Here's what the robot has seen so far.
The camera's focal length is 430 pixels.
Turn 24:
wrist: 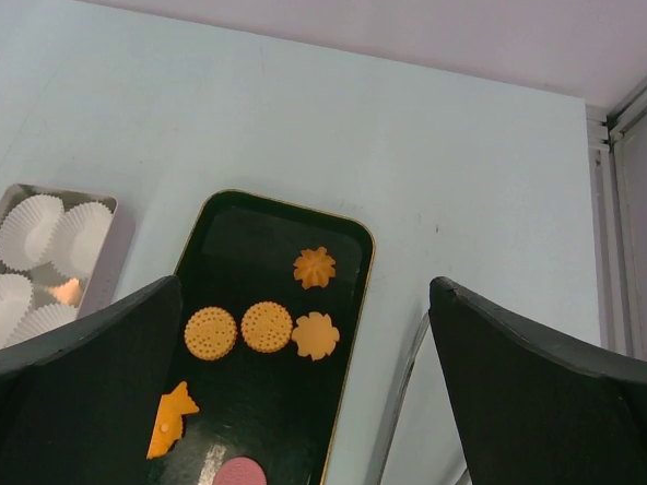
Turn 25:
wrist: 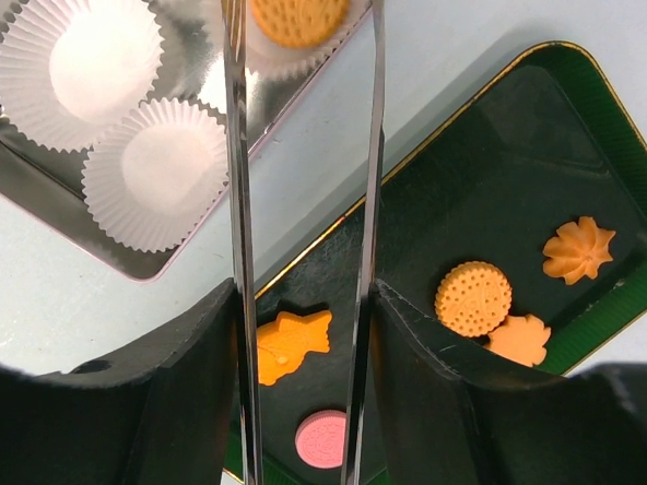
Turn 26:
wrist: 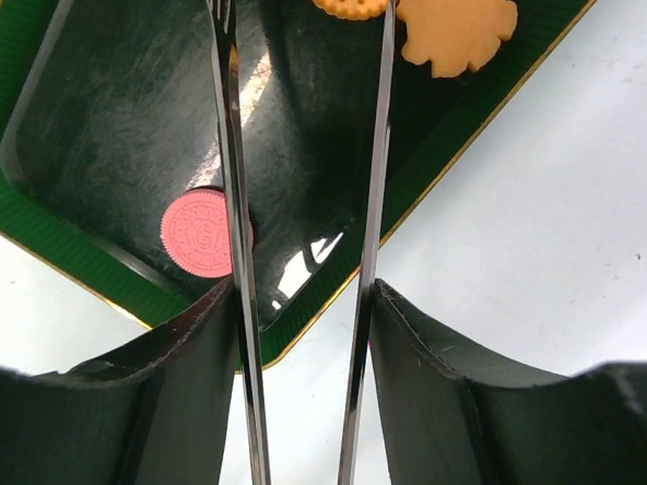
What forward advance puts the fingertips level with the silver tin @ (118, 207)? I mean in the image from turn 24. 19.9 cm
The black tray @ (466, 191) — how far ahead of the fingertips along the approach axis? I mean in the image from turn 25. 9.8 cm
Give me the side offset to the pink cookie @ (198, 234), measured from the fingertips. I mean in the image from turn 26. left: 5.1 cm
